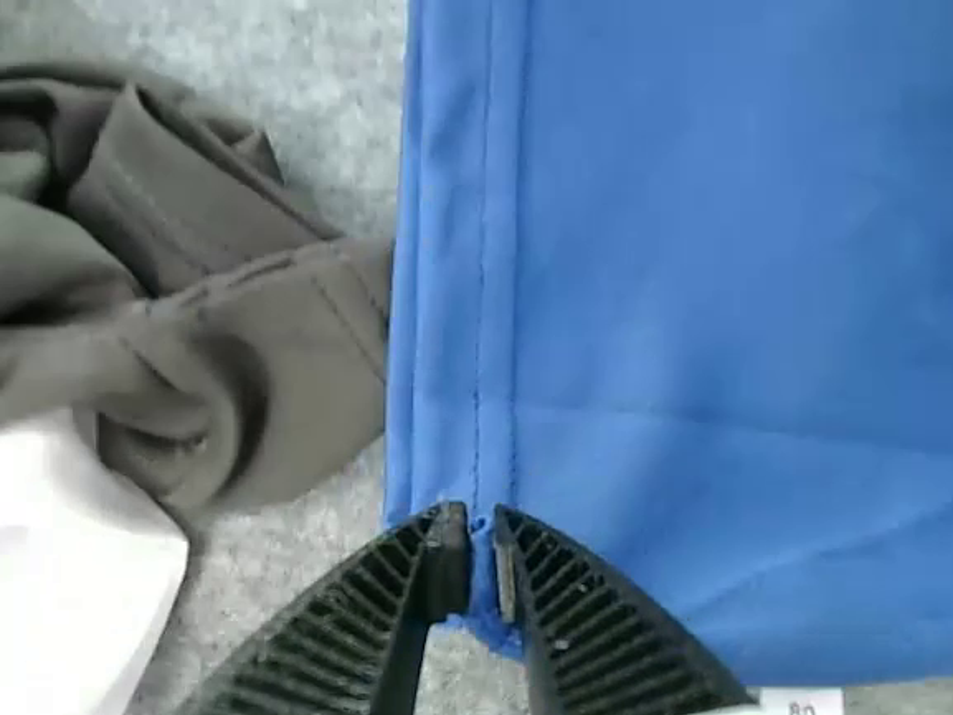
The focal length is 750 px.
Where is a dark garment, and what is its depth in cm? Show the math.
Location: (108, 284)
Opposite edges: (194, 96), (194, 509)
Size in pixels = 509 − 96 = 413 px
Actual size ≈ 8.2 cm
Depth = focal length × actual size / size in pixels = 750 × 8.2 / 413 = 14.9 cm
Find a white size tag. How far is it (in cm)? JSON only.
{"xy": [813, 710], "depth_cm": 16.7}
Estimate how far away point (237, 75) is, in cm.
14.7
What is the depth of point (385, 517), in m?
0.156
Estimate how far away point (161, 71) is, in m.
0.147
